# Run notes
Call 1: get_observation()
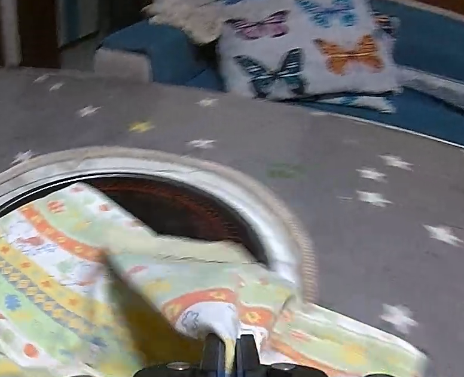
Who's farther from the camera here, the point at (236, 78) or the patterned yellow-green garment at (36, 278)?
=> the point at (236, 78)
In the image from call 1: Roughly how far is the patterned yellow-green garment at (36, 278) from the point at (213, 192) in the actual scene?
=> 16.6 centimeters
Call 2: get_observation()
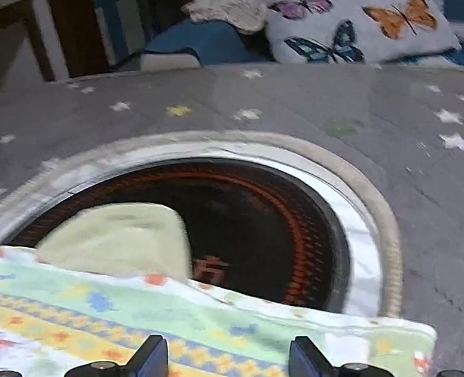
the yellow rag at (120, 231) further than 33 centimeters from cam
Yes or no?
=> no
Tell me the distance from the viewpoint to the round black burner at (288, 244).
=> 24.1 centimeters
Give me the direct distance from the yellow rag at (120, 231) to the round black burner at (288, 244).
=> 9.9 centimeters
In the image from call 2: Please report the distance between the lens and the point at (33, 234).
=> 29.3 centimeters
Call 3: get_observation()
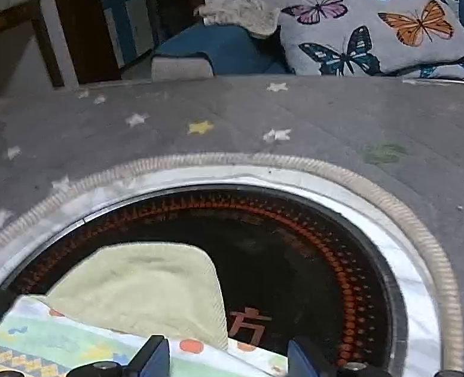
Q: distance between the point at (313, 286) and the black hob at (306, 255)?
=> 2.5 centimeters
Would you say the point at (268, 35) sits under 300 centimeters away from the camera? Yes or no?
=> yes
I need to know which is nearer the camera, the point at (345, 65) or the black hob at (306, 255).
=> the black hob at (306, 255)
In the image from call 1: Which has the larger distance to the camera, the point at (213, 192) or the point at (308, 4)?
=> the point at (308, 4)
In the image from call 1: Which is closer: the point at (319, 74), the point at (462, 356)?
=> the point at (462, 356)
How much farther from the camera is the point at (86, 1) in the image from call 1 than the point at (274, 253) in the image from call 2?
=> 284.2 centimeters
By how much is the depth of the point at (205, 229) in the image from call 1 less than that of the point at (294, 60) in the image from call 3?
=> 99.4 centimeters
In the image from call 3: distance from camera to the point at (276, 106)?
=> 40.6 centimeters
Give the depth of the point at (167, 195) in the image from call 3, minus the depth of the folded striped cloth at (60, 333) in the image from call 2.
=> 13.1 centimeters
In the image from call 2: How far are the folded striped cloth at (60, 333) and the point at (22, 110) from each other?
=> 44.5 centimeters
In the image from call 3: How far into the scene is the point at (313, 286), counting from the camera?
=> 21.6 centimeters
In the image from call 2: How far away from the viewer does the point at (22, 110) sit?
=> 53.9 centimeters
